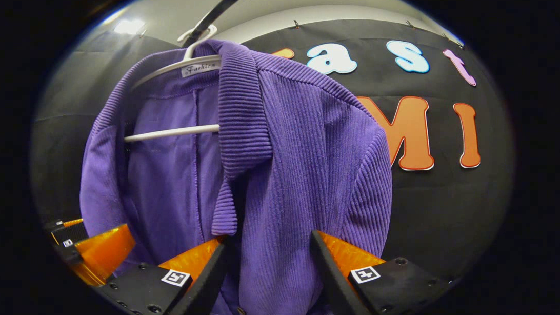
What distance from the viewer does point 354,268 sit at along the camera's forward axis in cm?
7.0

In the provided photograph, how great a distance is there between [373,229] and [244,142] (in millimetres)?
138

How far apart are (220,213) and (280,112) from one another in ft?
0.326

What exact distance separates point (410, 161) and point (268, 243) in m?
0.607

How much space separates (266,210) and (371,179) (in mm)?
93

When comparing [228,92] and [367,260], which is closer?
[367,260]

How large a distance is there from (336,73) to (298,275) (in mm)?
832

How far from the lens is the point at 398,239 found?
1.446 feet

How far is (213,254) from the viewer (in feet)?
0.302

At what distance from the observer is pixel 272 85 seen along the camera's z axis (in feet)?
0.409

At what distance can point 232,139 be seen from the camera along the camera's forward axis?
0.109 meters

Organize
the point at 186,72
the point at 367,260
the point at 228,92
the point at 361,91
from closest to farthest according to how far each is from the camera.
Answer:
the point at 367,260 < the point at 228,92 < the point at 186,72 < the point at 361,91

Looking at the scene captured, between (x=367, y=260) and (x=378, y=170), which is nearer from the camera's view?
(x=367, y=260)

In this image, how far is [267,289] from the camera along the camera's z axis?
94mm

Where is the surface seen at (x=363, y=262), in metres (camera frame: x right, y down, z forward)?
(0.055, 0.074, 0.074)

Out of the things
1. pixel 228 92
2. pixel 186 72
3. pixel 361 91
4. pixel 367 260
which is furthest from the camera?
pixel 361 91

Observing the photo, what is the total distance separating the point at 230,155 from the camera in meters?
0.109

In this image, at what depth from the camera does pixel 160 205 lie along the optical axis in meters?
0.141

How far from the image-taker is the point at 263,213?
4.37 inches

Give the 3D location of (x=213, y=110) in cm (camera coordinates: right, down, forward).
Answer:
(-6.6, -5.4, 15.0)

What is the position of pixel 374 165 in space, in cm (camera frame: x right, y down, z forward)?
(8.3, 0.7, 12.8)

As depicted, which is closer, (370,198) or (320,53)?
(370,198)

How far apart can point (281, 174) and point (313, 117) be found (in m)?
0.059
